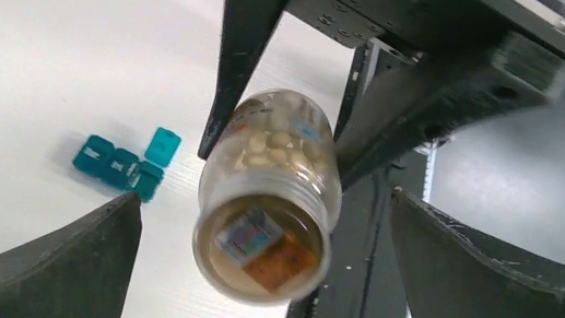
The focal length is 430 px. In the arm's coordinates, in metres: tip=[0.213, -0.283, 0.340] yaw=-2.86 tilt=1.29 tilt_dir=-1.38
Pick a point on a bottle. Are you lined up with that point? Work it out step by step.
Bottle: at (270, 189)
Going straight down, the gripper lands at: (265, 200)
Offset right in the image ≈ -0.008 m
Offset up in the image ≈ -0.006 m (as if seen from straight overhead; perspective puts the point's pixel above the landing spot)
Image right, in the arm's axes = (cos(yaw), sin(yaw)) = (cos(-2.86), sin(-2.86)) = (-0.961, -0.278)
Image up, in the arm's axes = (-sin(yaw), cos(yaw)) = (0.278, -0.961)
Move = offset right * image right + offset up * image up = -0.008 * (-0.961, -0.278) + (-0.006) * (0.278, -0.961) = (0.006, 0.008) m
New position = tip + move = (0.213, -0.283) + (0.006, 0.008) = (0.219, -0.275) m
Distance to move = sqrt(0.006^2 + 0.008^2) = 0.010 m
Lined up (within 0.02 m)? 0.010 < 0.02, so yes
